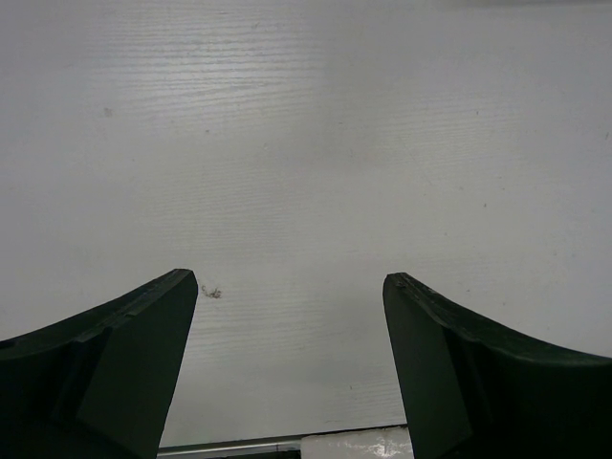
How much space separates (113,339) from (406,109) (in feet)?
0.889

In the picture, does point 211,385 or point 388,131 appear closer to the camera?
point 388,131

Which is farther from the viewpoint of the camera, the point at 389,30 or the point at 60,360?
the point at 389,30

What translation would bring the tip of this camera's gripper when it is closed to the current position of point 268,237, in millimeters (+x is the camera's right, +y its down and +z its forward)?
(-22, -15, 152)

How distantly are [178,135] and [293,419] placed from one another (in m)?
0.259

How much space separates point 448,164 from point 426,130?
33 millimetres

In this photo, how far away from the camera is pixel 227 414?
325mm

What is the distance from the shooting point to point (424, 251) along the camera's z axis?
310mm

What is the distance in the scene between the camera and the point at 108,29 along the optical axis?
27.1 cm

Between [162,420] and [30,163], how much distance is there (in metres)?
0.261

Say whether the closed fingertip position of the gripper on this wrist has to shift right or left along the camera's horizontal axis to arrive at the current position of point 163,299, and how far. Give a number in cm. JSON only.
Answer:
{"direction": "left", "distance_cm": 3.7}

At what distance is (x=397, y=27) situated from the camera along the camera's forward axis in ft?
0.923

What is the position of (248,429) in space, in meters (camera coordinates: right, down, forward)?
(-0.048, 0.172, 0.329)

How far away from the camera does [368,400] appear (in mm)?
330

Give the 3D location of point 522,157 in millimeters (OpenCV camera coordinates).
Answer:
(180, -64, 302)

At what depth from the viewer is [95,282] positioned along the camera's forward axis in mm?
300

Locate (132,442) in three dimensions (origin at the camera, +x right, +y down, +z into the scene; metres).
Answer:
(-0.044, 0.053, 0.095)

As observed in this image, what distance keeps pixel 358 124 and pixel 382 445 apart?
28.2 centimetres

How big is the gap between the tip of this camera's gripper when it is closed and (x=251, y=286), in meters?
0.164

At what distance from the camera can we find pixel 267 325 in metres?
0.314

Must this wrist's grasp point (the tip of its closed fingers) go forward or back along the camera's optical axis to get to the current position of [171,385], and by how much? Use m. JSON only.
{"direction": "back", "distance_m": 0.025}

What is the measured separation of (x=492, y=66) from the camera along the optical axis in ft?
0.949

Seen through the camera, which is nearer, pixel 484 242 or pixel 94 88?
pixel 94 88

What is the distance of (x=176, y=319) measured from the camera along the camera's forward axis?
12.7 cm

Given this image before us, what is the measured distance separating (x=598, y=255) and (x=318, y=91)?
0.908 feet
